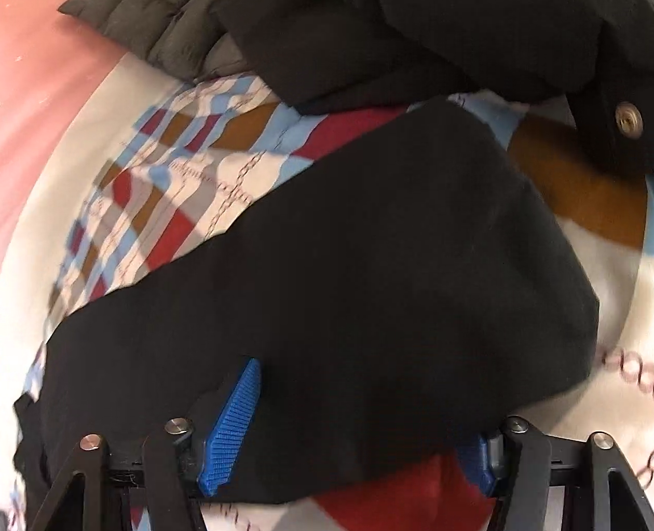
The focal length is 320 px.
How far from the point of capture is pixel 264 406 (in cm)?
11.2

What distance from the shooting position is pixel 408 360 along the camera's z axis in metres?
0.092

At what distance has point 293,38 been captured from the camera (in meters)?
0.194

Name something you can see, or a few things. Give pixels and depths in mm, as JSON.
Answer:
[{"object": "sleeve", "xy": [325, 265], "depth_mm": 120}]

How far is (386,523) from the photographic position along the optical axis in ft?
0.266

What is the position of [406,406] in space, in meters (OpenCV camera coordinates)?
(0.024, 0.042, 0.088)

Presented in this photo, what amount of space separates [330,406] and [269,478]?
0.135ft

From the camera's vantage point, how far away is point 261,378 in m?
0.117

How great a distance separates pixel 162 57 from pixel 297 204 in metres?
0.619

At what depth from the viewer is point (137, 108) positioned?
56.6cm

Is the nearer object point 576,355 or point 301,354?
point 576,355

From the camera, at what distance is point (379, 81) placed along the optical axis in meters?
0.185

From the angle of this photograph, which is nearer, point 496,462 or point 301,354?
point 496,462

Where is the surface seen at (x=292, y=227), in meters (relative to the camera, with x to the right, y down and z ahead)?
(-0.015, -0.016, 0.135)

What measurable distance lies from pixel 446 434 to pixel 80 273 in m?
0.612

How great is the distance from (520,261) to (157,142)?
55.5cm

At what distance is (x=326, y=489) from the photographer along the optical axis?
9.3 centimetres
